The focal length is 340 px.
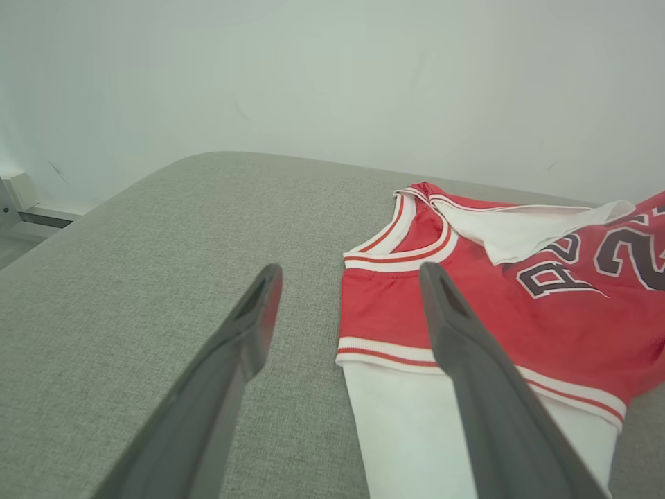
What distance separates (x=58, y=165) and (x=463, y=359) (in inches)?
40.10

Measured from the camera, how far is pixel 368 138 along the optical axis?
0.64 m

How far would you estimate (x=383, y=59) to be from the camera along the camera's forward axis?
57.5 cm

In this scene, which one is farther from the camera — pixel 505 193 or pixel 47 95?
pixel 47 95

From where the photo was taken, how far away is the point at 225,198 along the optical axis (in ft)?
1.23

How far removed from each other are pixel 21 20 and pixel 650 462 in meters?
1.08

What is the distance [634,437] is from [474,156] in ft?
1.75

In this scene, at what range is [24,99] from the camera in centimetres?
74.2

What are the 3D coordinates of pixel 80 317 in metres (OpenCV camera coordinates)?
(-0.172, 0.046, 0.233)

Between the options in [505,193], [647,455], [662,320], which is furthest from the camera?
[505,193]

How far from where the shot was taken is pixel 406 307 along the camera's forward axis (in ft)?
0.77

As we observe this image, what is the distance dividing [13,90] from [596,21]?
1114 millimetres

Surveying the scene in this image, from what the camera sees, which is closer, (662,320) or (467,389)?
(467,389)

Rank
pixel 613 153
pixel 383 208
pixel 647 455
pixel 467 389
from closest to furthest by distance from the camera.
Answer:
pixel 467 389 < pixel 647 455 < pixel 383 208 < pixel 613 153

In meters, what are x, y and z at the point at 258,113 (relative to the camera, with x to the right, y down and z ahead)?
(-0.138, -0.259, 0.658)

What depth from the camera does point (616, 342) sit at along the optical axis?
205mm

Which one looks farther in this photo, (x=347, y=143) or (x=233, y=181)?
(x=347, y=143)

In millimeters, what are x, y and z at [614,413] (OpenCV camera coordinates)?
(151, 88, 166)

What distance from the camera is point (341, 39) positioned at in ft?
1.88

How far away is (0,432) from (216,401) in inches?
7.45

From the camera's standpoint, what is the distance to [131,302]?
0.24 metres

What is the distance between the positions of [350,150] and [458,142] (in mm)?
199

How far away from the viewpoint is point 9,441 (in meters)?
0.16
